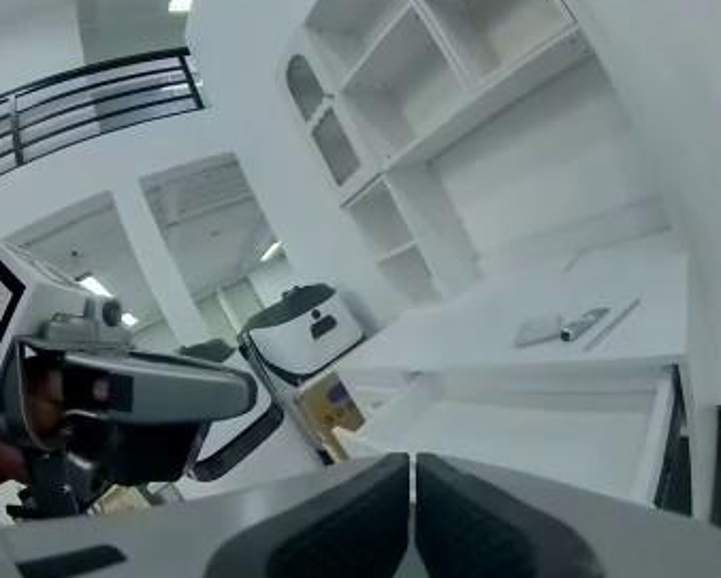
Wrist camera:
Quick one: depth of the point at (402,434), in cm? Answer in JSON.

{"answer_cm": 70.5}

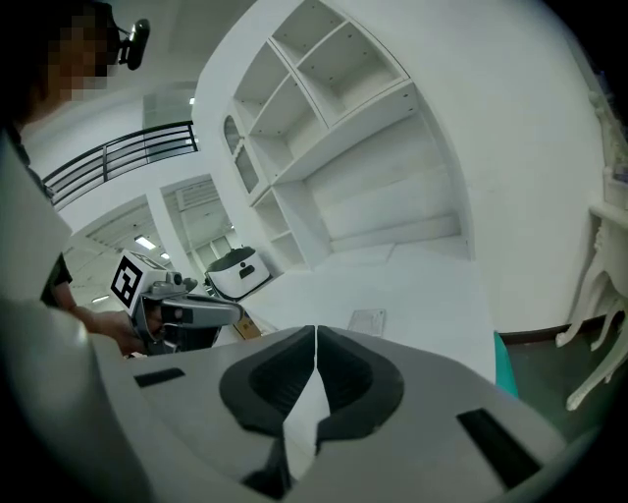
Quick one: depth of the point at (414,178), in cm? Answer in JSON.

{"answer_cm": 50.3}

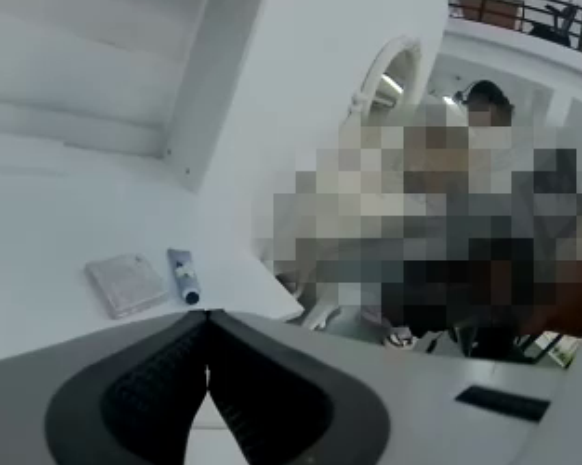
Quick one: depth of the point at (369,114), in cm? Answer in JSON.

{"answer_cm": 137.8}

